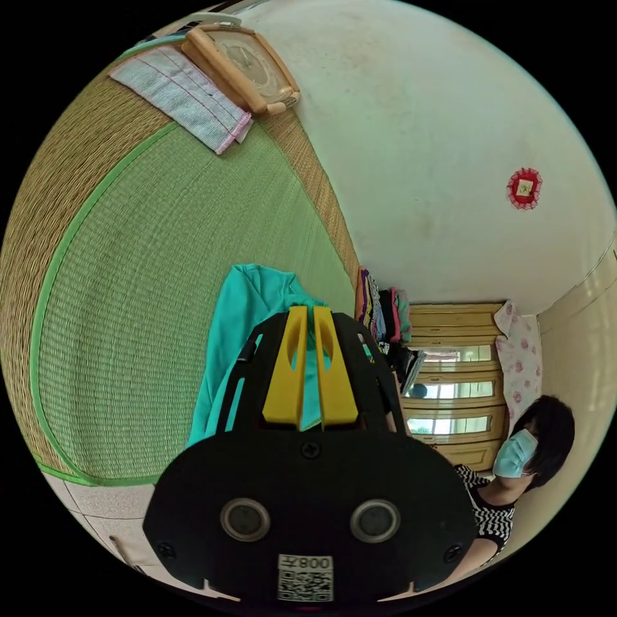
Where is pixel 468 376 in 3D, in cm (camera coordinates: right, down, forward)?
(169.5, 66.7, 142.8)

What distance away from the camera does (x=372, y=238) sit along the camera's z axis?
1.12 meters

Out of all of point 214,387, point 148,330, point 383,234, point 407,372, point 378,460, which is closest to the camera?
point 378,460

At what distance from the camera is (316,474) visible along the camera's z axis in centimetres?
4.1

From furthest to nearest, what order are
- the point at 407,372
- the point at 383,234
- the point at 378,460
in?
the point at 407,372 > the point at 383,234 > the point at 378,460

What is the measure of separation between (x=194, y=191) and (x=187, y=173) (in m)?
0.04

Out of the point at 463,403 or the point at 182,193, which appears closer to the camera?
the point at 182,193

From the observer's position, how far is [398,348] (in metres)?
1.52

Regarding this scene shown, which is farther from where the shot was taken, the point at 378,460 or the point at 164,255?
the point at 164,255

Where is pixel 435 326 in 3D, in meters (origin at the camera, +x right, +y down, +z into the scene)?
(1.370, 0.131, 1.720)

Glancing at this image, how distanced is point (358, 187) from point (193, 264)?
0.90 m

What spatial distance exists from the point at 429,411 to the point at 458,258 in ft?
4.98

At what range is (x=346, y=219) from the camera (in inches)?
39.72

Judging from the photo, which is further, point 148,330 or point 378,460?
point 148,330

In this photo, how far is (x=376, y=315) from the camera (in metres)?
1.35

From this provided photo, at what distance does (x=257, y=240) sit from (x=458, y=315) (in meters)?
2.19

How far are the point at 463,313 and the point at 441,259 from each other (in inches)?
37.33

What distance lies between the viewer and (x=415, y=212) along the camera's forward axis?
0.84 meters

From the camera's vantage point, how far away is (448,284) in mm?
1435

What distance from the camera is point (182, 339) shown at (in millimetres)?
227

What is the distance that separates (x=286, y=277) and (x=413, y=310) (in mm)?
1889

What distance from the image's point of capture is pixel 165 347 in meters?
0.20

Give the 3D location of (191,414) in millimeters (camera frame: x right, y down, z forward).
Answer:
(-188, 158, 221)
